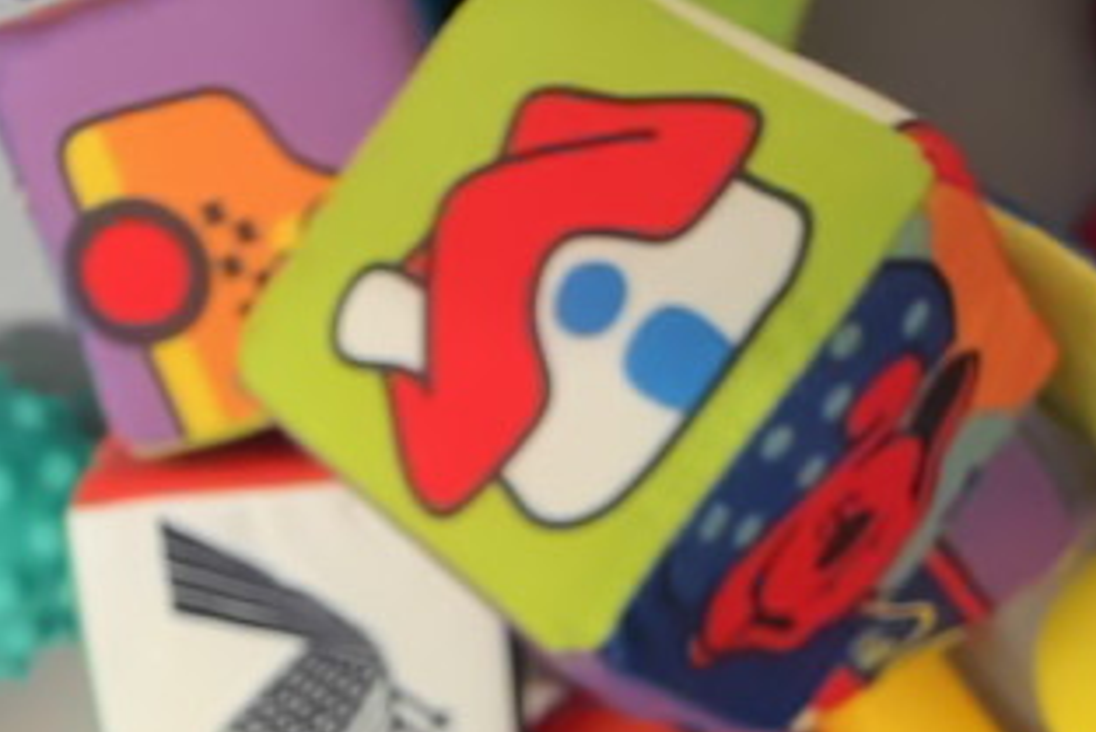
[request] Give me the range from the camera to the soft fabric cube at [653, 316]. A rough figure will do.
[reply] Approximately 22 cm
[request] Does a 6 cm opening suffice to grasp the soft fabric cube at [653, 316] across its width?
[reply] No
